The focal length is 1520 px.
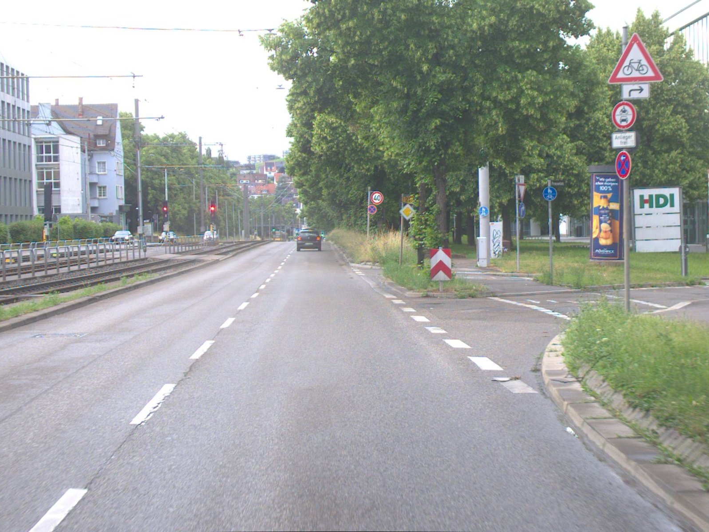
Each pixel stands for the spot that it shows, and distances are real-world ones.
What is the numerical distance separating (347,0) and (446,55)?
2.77 meters

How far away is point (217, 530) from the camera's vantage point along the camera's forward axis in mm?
8016

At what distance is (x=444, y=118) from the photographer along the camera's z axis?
37635mm

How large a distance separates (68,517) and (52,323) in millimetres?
17080

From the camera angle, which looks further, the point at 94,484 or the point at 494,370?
the point at 494,370

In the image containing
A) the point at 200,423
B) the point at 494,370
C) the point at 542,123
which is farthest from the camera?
the point at 542,123

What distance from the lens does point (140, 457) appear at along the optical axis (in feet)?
34.1

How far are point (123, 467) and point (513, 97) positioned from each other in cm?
2834

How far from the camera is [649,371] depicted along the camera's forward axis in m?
13.5

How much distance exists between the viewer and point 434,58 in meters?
37.1

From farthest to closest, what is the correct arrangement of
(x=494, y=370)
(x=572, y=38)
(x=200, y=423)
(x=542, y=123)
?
1. (x=542, y=123)
2. (x=572, y=38)
3. (x=494, y=370)
4. (x=200, y=423)

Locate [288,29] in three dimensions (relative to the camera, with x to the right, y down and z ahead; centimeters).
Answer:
(-168, -597, 3861)

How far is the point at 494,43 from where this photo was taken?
37.2 meters

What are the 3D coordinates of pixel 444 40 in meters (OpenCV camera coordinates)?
(2.23, -5.55, 37.57)

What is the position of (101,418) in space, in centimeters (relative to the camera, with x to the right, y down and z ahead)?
(-208, 125, 1247)

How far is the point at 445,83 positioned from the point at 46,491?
1152 inches

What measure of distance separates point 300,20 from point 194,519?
32.2m

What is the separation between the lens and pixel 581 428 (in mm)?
12207

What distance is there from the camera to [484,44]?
124ft

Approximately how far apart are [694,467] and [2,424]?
5606 mm

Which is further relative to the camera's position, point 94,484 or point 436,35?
point 436,35

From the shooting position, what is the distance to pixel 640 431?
11082mm
